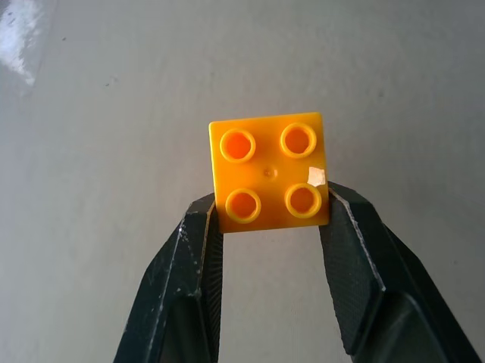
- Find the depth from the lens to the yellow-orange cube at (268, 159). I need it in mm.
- 87 millimeters
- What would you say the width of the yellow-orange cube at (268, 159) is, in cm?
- 3.3 centimeters
